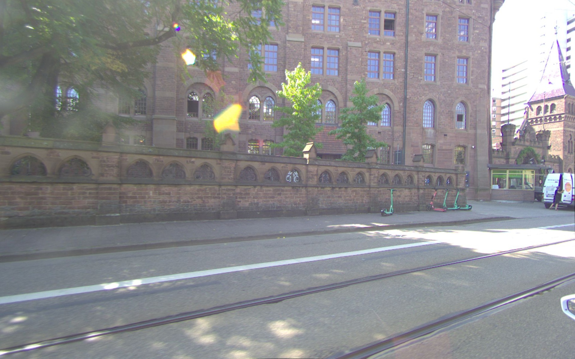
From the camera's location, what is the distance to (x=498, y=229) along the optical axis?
10.1 metres

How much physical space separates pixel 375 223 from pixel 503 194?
2215 cm

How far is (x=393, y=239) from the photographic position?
797 cm

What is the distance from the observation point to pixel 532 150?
110 ft

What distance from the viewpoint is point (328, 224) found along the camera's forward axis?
9719 mm

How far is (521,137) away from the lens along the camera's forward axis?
33.2 m

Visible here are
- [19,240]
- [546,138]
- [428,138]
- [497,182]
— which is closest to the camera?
[19,240]

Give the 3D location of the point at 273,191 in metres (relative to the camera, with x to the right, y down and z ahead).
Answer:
(-0.62, 0.37, 11.14)

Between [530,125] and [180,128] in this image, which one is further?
[530,125]

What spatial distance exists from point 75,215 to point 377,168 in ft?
38.4

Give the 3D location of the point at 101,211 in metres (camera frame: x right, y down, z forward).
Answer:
(-5.23, 0.80, 8.22)

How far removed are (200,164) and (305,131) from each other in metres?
5.48

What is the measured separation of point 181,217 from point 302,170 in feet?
16.0

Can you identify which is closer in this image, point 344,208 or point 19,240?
point 19,240

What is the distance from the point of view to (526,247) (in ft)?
23.9

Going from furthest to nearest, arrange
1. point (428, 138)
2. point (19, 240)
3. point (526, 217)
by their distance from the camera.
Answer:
point (428, 138) > point (526, 217) > point (19, 240)

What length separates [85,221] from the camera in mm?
8085

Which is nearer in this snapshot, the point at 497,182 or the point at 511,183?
the point at 511,183

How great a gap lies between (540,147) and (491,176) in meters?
11.1

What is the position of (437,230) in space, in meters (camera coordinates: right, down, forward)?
(4.91, 1.56, 9.77)

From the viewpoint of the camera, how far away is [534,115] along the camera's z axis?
37813 mm

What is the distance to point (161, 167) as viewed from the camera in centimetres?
916

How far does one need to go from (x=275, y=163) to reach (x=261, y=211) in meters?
1.84
